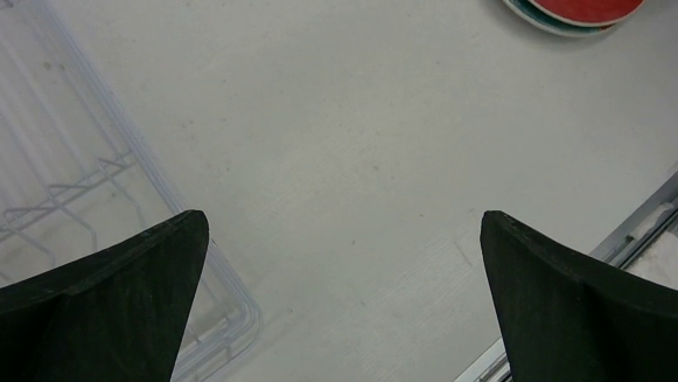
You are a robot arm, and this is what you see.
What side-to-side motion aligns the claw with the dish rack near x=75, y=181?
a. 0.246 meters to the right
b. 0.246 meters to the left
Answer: b. 0.246 meters to the left
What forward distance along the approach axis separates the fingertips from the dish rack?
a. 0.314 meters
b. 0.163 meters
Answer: b. 0.163 meters
